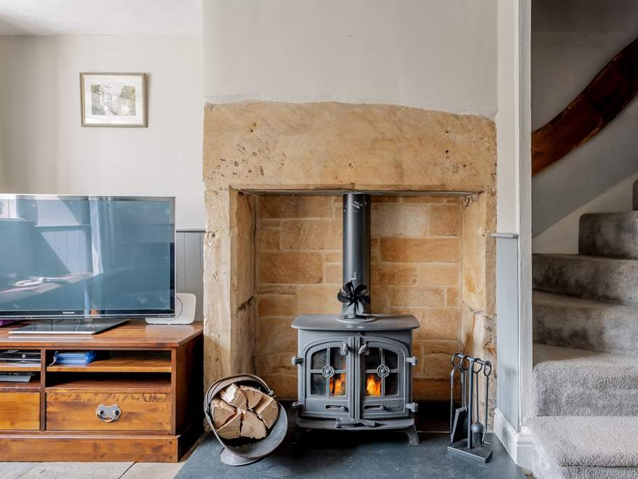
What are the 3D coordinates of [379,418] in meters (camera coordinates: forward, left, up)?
(2.26, -0.31, -0.89)

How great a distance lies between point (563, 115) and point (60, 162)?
312cm

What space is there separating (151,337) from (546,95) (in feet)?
8.61

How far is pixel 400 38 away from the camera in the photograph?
7.32 feet

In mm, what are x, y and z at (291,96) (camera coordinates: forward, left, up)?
(2306, 131, 708)

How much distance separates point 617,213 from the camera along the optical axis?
238cm

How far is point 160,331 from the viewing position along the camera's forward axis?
2480mm

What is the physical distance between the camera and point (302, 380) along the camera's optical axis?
2323mm

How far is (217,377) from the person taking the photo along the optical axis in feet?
7.96

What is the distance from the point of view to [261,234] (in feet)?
9.33

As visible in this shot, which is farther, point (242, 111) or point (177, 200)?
point (177, 200)

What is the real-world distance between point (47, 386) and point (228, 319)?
2.88ft

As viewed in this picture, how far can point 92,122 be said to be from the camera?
299cm

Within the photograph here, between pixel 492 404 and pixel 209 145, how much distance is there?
1973mm

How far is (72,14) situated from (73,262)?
1.40m

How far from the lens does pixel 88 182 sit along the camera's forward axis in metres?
3.01

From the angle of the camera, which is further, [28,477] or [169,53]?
[169,53]

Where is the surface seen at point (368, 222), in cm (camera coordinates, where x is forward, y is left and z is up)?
(249, -28, 9)

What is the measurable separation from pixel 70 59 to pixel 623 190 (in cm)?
355

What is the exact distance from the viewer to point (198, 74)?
2939 millimetres

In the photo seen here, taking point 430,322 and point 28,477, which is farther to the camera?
point 430,322
